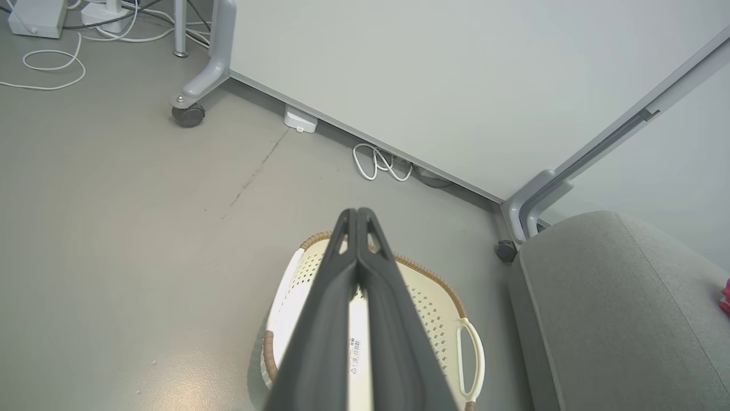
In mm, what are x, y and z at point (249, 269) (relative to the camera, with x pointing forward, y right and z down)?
(494, -209, 127)

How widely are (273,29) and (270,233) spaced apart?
47.2 centimetres

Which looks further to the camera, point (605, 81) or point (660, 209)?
point (660, 209)

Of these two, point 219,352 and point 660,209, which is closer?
point 219,352

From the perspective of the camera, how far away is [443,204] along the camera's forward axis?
876 mm

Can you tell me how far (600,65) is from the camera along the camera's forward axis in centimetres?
59.0

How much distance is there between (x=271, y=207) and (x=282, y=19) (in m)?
0.428

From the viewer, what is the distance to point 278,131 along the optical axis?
758mm

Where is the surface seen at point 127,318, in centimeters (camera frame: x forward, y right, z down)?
(37.8, -34.0, 17.0)

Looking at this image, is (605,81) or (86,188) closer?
(86,188)

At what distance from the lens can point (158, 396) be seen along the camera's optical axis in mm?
341

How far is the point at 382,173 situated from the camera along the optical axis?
840mm

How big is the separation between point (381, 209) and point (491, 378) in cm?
44.3

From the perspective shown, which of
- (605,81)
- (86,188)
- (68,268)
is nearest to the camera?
(68,268)

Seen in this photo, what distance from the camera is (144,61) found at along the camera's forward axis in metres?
0.712

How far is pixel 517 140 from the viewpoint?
746 millimetres

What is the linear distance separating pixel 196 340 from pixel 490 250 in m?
0.761

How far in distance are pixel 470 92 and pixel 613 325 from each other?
54.5cm

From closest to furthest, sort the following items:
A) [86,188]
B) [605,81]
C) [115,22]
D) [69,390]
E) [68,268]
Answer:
[69,390], [68,268], [86,188], [605,81], [115,22]

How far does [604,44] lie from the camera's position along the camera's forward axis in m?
0.561

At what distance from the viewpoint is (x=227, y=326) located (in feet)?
1.395

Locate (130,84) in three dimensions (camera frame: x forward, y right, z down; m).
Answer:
(0.643, -0.571, -0.277)

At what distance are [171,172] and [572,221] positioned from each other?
0.855 m
